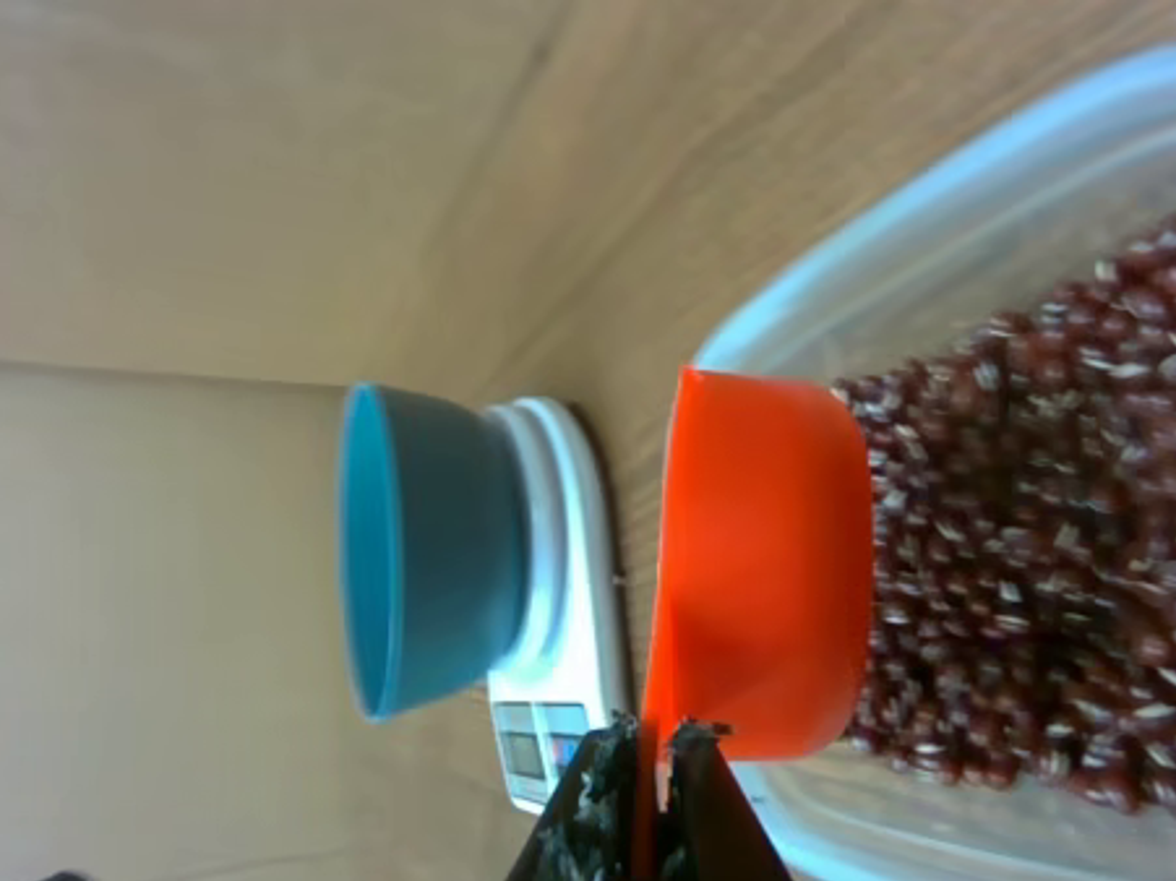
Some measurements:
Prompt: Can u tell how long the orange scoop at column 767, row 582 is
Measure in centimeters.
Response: around 5.7 cm

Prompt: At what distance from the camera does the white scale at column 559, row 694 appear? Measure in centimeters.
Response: around 40.9 cm

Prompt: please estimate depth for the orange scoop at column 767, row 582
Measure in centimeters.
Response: around 11.4 cm

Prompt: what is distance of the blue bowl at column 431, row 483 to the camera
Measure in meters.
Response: around 0.364 m

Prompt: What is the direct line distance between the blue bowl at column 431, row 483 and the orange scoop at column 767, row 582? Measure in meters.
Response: around 0.275 m

